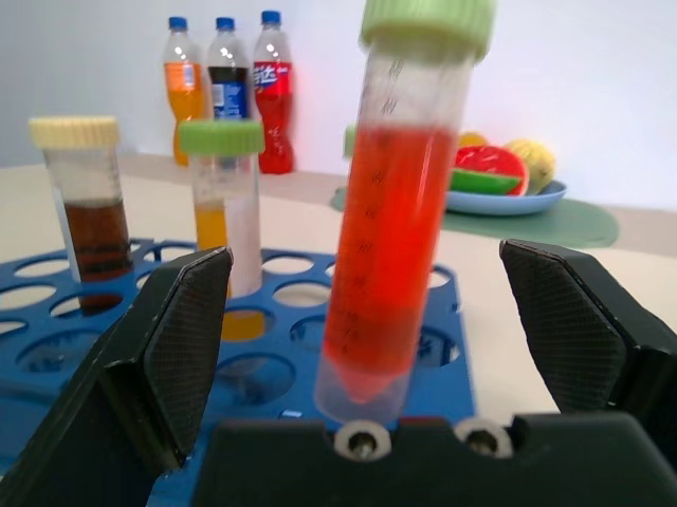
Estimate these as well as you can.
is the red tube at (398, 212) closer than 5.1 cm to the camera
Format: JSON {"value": false}
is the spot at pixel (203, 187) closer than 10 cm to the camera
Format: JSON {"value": false}
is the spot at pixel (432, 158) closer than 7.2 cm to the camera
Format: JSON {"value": false}
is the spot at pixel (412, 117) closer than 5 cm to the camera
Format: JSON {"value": false}
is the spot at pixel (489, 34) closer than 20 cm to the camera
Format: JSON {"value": true}
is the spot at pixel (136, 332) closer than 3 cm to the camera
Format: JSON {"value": false}
